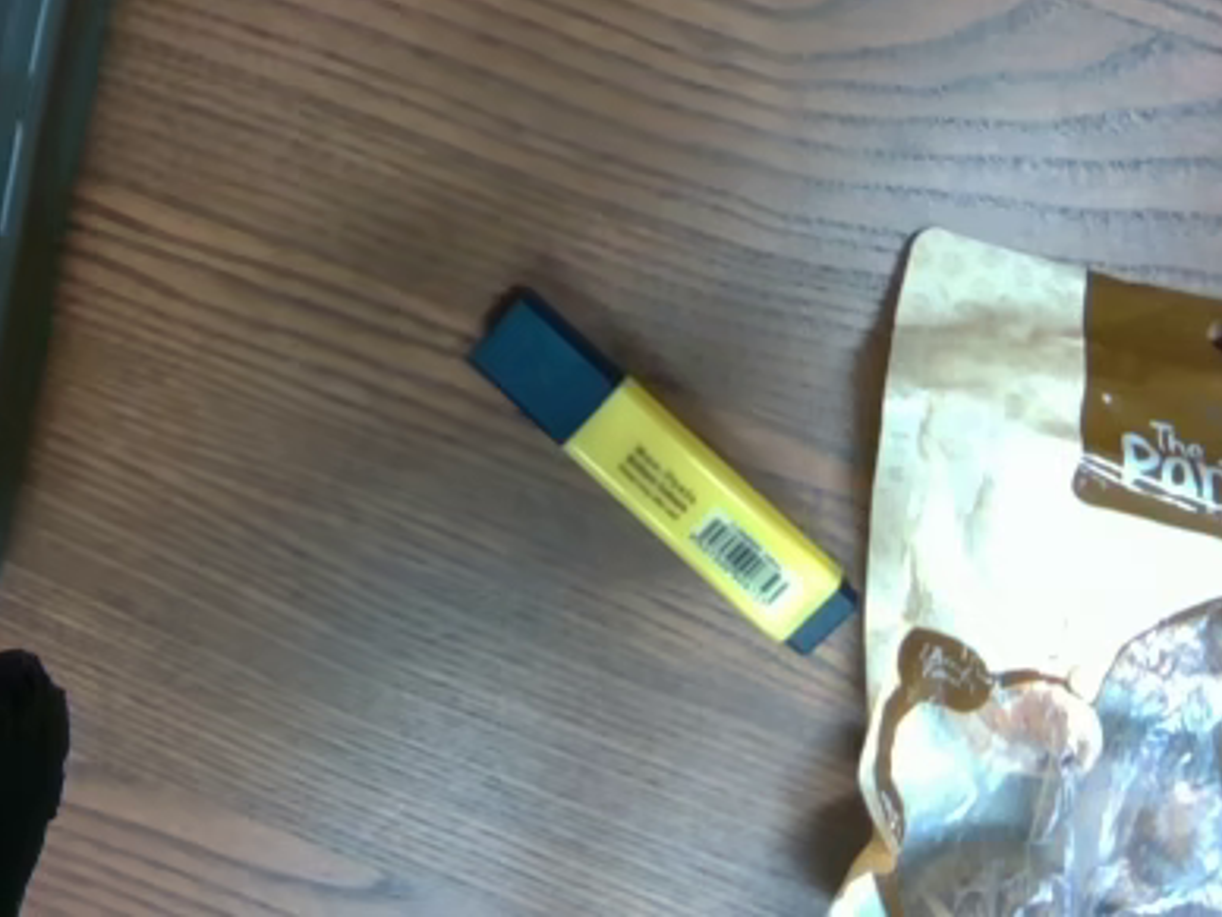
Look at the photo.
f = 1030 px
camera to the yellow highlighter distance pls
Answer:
25.5 centimeters
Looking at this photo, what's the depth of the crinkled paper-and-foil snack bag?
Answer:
22.4 centimeters
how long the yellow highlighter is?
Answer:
11.4 centimeters
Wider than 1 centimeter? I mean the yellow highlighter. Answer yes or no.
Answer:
yes
